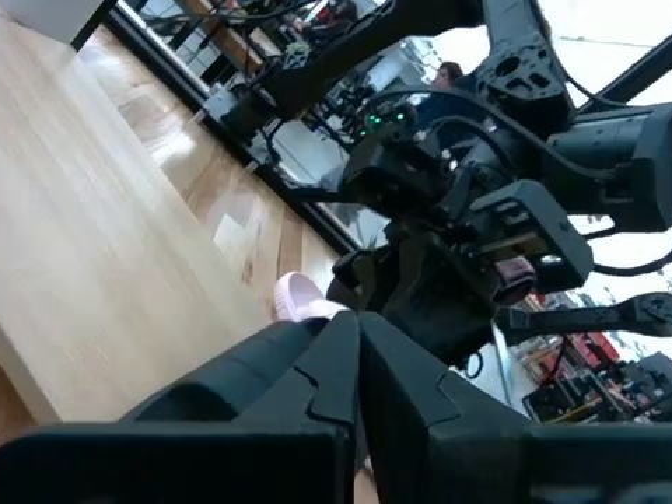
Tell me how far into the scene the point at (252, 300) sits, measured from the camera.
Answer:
35.3 centimetres
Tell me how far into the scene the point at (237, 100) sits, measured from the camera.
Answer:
74.8 centimetres
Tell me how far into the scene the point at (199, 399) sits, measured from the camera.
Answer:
19.0 centimetres
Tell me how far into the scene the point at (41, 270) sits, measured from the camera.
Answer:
21.3 centimetres
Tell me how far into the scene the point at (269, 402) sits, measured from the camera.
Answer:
6.3 centimetres
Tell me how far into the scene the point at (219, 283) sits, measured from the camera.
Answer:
33.3 centimetres
